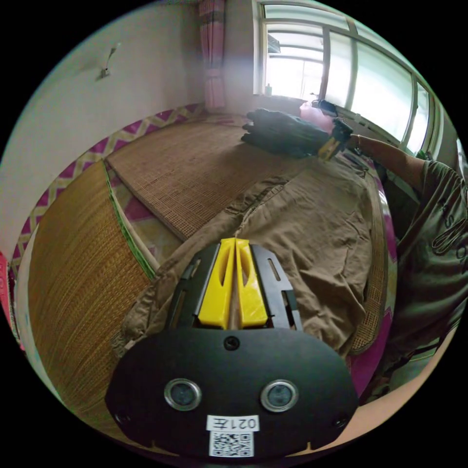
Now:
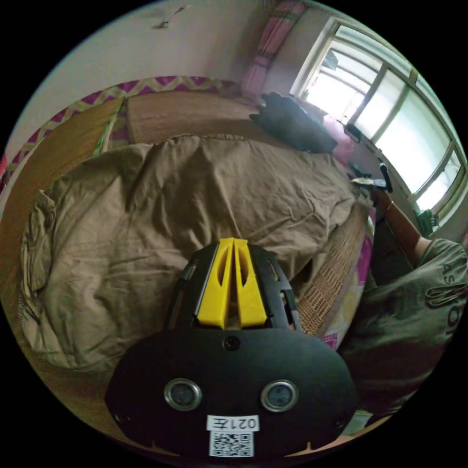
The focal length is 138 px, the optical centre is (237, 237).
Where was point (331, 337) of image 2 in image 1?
[387, 310]
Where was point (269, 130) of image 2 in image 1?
[269, 148]
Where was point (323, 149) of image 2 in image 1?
[320, 147]
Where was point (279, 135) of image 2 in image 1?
[280, 151]
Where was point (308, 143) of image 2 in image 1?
[308, 147]
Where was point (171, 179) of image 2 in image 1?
hidden
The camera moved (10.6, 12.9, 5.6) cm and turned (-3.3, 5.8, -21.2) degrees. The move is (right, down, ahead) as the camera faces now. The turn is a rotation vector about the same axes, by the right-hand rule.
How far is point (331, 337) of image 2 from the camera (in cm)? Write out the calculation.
In image 1: (387, 310)
Lens distortion: too large to triangulate
Depth by eye ≈ 22.0 cm
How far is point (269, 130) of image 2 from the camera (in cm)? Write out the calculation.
In image 1: (269, 148)
Lens distortion: too large to triangulate
Depth by eye ≈ 57.9 cm
